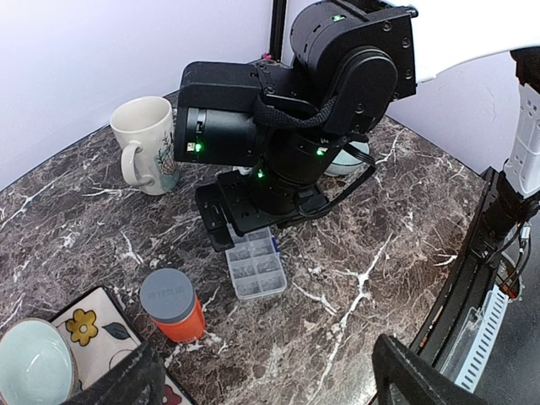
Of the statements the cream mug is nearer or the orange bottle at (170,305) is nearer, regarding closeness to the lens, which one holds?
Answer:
the orange bottle is nearer
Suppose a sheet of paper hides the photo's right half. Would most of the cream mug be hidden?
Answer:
no
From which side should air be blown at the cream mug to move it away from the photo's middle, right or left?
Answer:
right
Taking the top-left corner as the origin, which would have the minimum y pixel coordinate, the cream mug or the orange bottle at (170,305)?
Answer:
the cream mug
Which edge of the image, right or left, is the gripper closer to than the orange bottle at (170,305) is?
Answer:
right
